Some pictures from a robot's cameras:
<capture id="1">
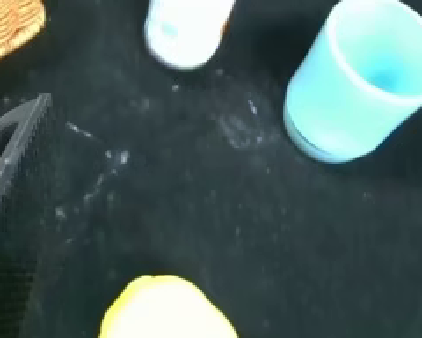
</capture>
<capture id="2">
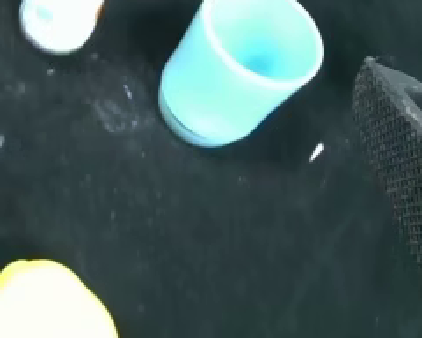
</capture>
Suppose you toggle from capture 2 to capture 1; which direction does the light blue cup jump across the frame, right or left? Right.
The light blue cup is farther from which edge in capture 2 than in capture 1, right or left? Right.
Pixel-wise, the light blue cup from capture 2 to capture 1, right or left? Right.
